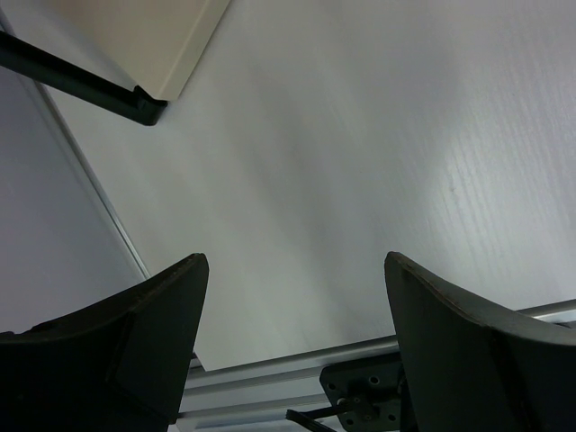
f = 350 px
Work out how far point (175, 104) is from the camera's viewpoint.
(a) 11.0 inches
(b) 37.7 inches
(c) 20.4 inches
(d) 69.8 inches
(a) 11.0 inches
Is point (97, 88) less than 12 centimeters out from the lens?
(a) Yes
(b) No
(b) No
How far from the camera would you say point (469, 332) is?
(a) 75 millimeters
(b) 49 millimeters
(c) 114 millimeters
(a) 75 millimeters
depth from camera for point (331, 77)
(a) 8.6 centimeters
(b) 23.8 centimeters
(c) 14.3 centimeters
(b) 23.8 centimeters
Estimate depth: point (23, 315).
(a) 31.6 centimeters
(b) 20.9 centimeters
(a) 31.6 centimeters
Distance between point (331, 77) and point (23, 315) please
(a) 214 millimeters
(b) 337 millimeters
(b) 337 millimeters
